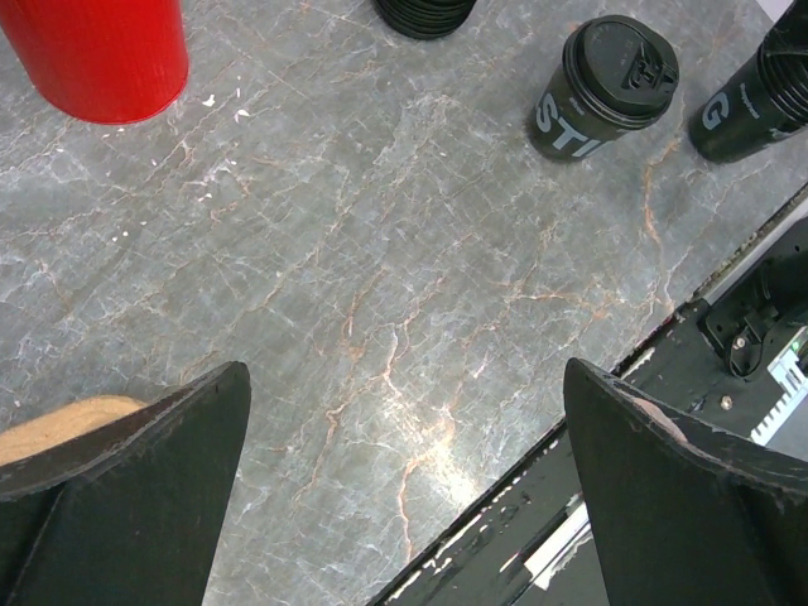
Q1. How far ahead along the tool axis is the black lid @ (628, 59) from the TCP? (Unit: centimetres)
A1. 30.4 centimetres.

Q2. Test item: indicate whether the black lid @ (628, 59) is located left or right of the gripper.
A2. Right.

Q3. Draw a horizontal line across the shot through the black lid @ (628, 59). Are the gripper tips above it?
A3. No.

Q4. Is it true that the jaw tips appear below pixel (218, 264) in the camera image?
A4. Yes.

